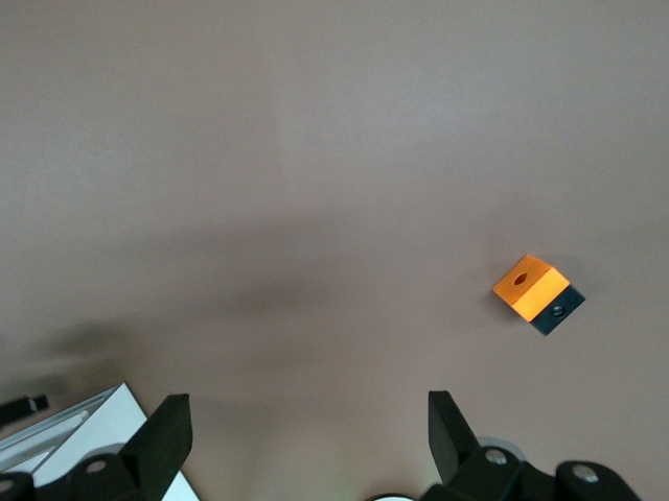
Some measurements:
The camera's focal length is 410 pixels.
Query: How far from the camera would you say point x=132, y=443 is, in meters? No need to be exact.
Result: Estimated at 0.11 meters.
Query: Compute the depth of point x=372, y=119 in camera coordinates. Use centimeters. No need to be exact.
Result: Somewhere near 54 centimeters.
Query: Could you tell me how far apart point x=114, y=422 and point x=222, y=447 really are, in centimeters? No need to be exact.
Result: Around 17 centimeters.
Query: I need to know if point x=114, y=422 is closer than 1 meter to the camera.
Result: yep
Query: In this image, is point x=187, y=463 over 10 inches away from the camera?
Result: yep
